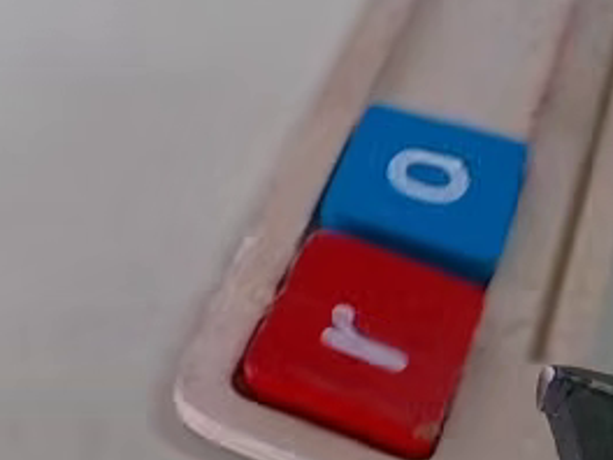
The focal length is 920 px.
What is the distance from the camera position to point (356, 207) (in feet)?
0.533

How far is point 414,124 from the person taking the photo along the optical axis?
0.582ft

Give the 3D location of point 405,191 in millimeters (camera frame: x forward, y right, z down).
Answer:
(166, 16, -6)

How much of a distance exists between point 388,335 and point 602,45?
0.089 m

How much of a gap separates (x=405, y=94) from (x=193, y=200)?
4.9 cm

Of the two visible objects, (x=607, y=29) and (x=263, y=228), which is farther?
(x=607, y=29)

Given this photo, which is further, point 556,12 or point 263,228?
point 556,12

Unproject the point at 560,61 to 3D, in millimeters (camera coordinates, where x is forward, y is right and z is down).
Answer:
(198, 50, -33)

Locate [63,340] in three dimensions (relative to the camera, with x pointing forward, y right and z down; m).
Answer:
(0.148, -0.041, 0.018)

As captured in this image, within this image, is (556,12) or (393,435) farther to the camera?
(556,12)

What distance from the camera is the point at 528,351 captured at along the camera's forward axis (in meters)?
0.148

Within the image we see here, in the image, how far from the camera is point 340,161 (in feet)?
0.571

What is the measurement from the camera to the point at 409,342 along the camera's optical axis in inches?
5.71

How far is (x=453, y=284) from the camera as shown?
0.154 m

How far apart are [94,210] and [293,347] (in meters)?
0.049

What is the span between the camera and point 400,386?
140mm

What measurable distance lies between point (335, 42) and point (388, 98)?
2.2 cm

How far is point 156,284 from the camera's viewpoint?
0.157m

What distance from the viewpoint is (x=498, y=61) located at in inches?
7.77

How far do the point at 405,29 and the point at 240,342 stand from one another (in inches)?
3.40

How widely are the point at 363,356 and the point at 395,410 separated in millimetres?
10
